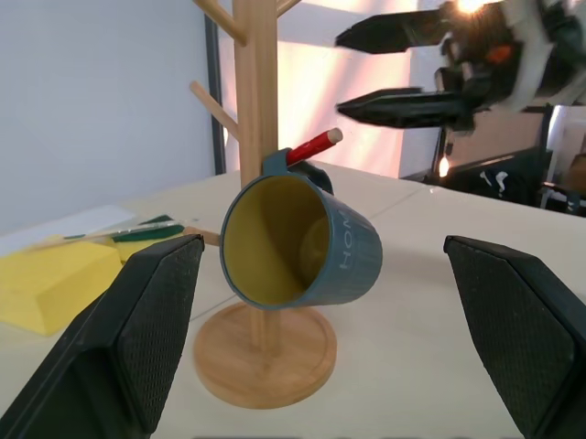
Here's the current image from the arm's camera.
the surface at (x=212, y=340) compared to the surface at (x=515, y=54), nearer: the surface at (x=515, y=54)
est. distance the surface at (x=483, y=94) to the surface at (x=234, y=239): 173 millimetres
can see the mug: true
